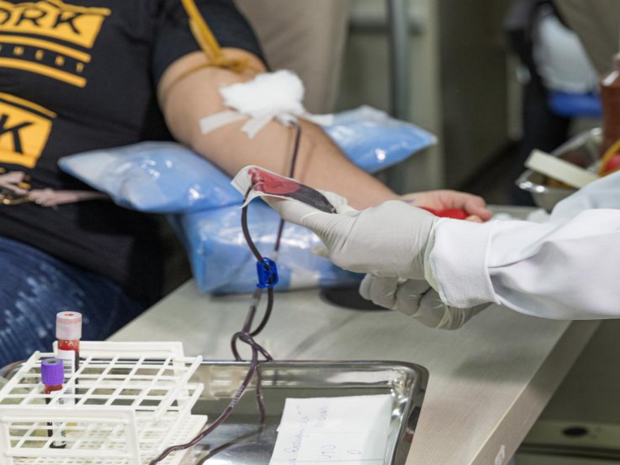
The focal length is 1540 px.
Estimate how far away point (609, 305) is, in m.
1.527
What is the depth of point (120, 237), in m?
2.224
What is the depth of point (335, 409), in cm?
167.7
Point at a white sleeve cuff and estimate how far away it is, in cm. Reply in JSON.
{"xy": [461, 263], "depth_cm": 155.9}
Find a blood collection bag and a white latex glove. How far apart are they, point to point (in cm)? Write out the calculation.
Blood collection bag: pixel (277, 188), depth: about 163.4 cm
White latex glove: pixel (366, 234), depth: about 161.1 cm
Difference across the image: about 10.7 cm
Depth difference = 163.4 - 161.1 = 2.3 cm
Distance = sqrt(difference across the image^2 + depth difference^2) = sqrt(10.7^2 + 2.3^2) = 10.9 cm
